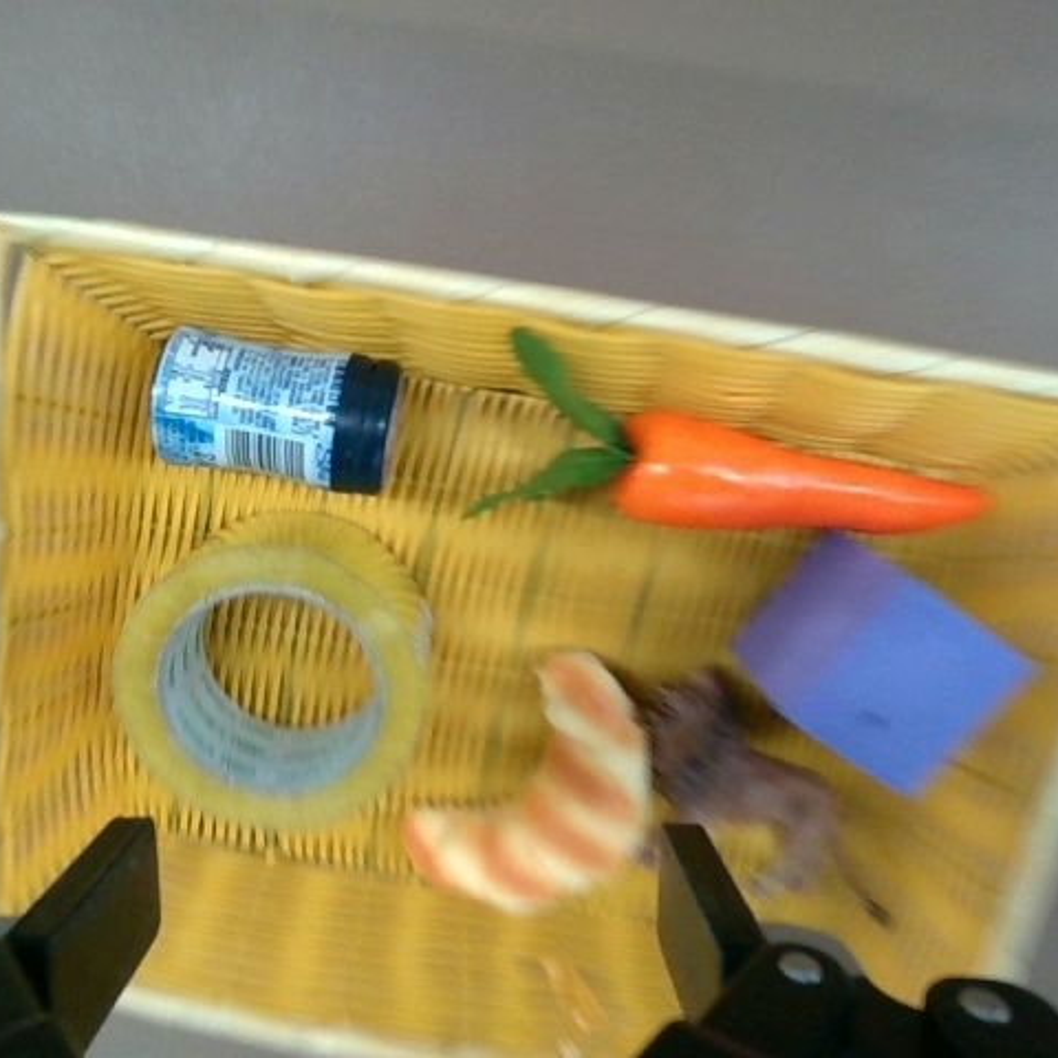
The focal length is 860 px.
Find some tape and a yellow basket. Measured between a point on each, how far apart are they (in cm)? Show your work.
Tape: pixel (250, 770), depth ≈ 32.7 cm
Yellow basket: pixel (303, 935), depth ≈ 33.6 cm
Difference in the image plane ≈ 7.0 cm
Depth difference = 33.6 − 32.7 = 0.9 cm
Straight-line distance = √(difference in the image plane² + depth difference²) = √(7.0² + 0.9²) = 7.1 cm
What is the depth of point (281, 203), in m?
0.307
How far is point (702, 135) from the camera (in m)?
0.298
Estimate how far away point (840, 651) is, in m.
0.273
